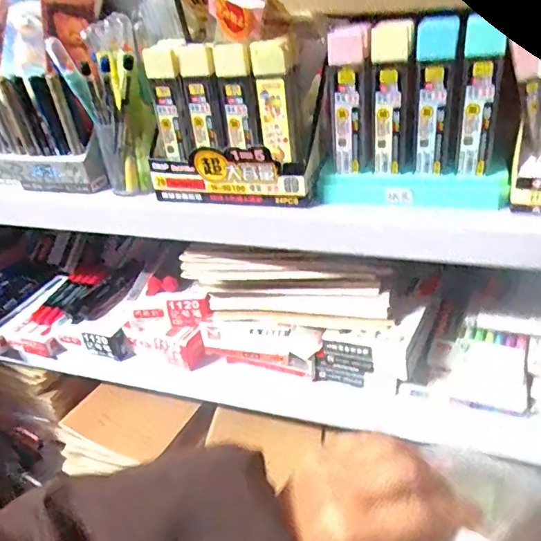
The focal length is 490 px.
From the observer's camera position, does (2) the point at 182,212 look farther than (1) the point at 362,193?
Yes

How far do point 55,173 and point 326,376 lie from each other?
332 millimetres

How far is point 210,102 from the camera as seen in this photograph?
384 millimetres

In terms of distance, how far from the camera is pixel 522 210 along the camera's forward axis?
356mm

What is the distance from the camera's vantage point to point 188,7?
37.6cm

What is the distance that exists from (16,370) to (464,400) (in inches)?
21.39

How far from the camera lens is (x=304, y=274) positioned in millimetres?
474

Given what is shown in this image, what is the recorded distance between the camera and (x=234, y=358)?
1.762 ft

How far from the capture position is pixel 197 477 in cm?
29.8

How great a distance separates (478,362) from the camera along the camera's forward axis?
48.0cm

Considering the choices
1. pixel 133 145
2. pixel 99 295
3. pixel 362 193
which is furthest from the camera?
pixel 99 295

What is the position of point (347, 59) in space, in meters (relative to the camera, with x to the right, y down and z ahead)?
(0.054, -0.148, 0.347)

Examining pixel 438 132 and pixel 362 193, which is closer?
pixel 438 132

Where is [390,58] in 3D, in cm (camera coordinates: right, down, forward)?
(8.3, -14.6, 34.0)

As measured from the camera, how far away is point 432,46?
0.330 metres

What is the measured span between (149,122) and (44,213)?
5.83 inches

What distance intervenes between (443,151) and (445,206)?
0.041m

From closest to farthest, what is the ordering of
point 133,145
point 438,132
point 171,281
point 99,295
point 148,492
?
point 148,492 → point 438,132 → point 133,145 → point 171,281 → point 99,295

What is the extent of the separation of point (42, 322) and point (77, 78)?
0.335 meters

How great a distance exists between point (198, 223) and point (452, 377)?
28.2 centimetres

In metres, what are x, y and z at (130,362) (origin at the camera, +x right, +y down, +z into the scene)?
(-0.185, 0.122, 0.654)

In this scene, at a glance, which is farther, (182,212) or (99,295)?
(99,295)

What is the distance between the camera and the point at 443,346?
492mm
